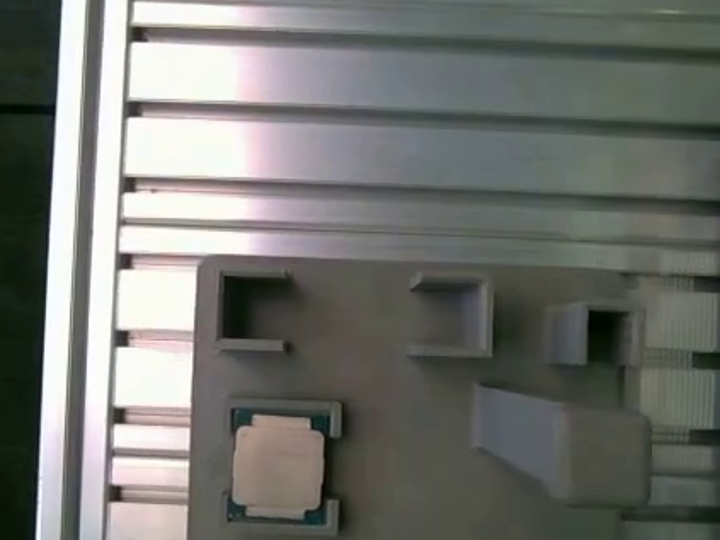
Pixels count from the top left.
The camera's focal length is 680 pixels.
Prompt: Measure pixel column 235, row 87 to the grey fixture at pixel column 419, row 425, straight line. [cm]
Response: 19.8 cm

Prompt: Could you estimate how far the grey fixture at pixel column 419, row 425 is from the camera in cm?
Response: 33.8 cm

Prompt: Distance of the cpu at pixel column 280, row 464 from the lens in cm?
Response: 31.6 cm

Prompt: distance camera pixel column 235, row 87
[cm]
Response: 35.8 cm

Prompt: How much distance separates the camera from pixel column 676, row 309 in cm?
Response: 36.1 cm

